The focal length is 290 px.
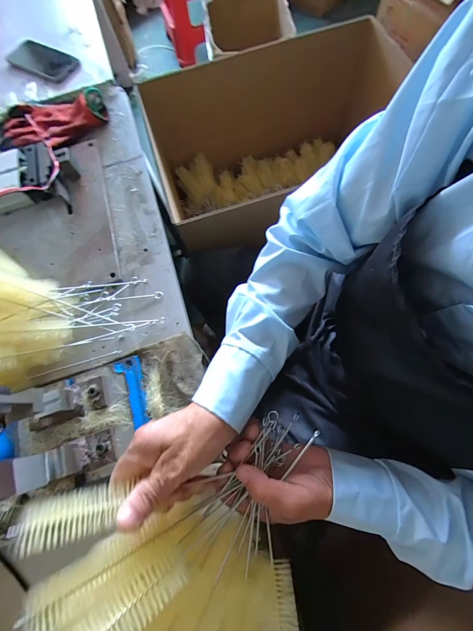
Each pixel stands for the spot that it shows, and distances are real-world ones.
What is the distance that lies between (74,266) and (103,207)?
0.381 feet

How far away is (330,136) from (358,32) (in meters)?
0.29

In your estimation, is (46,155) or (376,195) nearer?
(376,195)

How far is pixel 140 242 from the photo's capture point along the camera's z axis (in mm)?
503

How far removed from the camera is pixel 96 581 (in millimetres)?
250

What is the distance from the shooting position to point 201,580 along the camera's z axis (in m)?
0.28

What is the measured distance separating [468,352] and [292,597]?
0.897 feet

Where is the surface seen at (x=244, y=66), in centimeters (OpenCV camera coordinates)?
(1.9, -60.6, 68.5)

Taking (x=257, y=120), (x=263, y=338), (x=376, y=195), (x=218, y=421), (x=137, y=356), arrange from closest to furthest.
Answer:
1. (x=376, y=195)
2. (x=218, y=421)
3. (x=263, y=338)
4. (x=137, y=356)
5. (x=257, y=120)

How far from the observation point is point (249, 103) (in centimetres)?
79.2

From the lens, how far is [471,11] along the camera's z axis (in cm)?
16.5

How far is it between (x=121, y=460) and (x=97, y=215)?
412 mm

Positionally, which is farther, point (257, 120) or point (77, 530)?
point (257, 120)

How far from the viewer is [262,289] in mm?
335

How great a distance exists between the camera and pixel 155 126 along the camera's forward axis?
0.80m

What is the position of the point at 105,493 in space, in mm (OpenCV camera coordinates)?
(-116, 158, 272)

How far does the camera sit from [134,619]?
9.25 inches

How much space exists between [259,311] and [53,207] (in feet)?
1.52

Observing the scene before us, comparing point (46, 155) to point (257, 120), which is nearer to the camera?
point (46, 155)

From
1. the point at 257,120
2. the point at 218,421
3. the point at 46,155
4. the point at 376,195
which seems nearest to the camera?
the point at 376,195

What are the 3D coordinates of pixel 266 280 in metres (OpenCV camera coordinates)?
(0.035, -0.041, 0.337)

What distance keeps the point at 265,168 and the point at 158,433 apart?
0.89 meters

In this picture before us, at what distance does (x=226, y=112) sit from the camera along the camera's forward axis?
812mm
